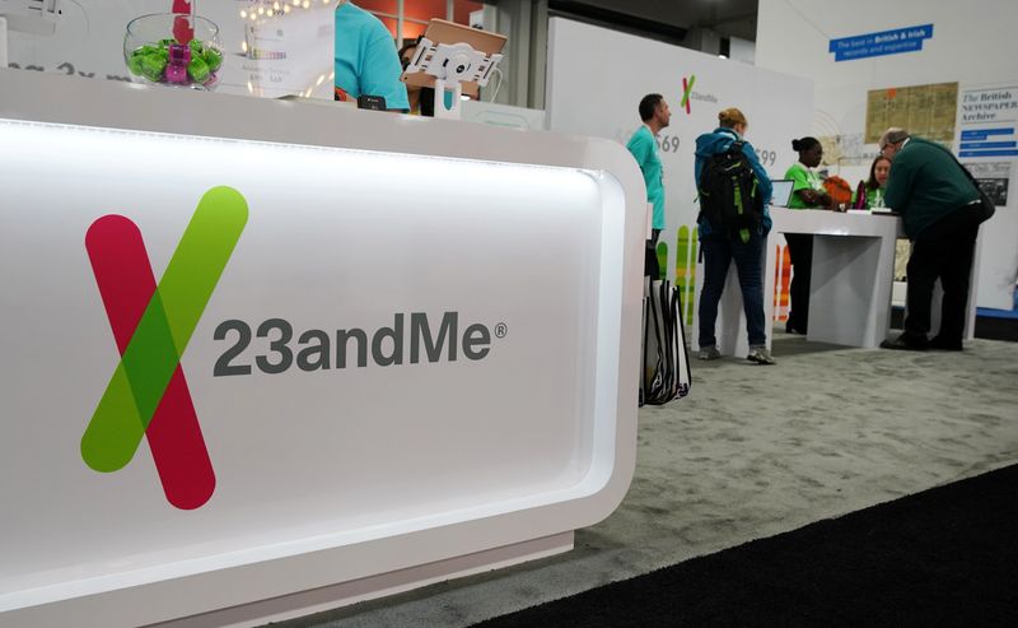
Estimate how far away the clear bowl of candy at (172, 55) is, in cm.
166.1
